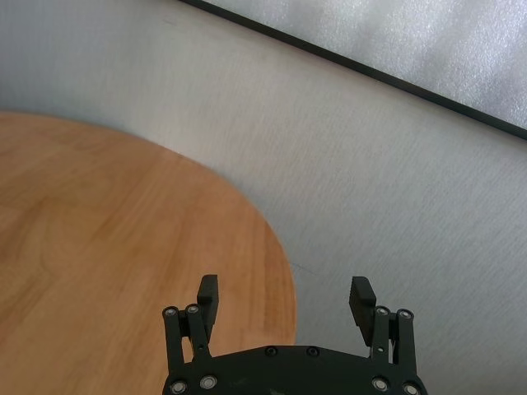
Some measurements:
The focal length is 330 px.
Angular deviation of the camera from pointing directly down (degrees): 63
